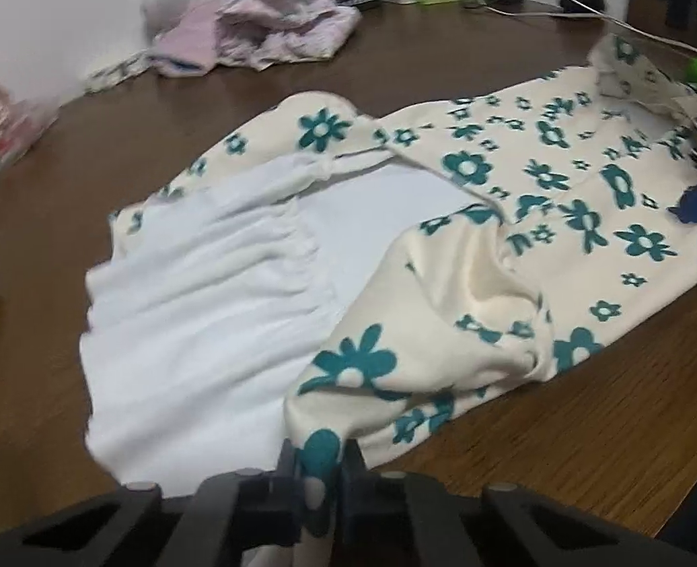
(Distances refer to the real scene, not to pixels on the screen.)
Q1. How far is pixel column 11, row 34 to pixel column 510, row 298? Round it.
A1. 76 centimetres

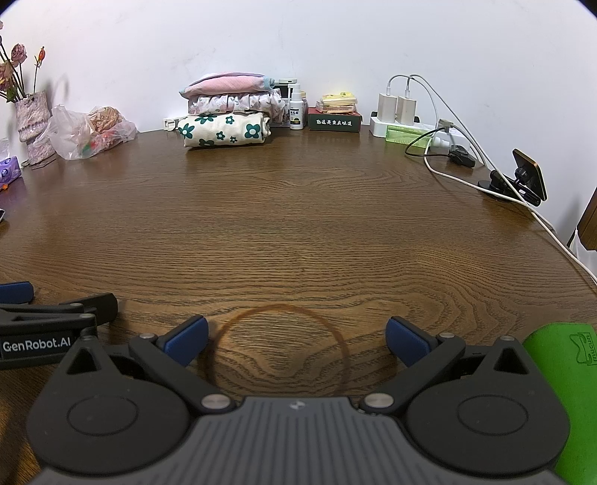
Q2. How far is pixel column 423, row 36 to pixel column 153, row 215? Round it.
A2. 65 centimetres

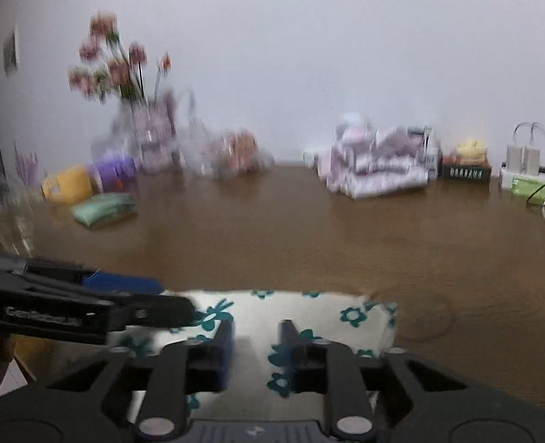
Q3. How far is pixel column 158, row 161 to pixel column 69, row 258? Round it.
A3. 72 centimetres

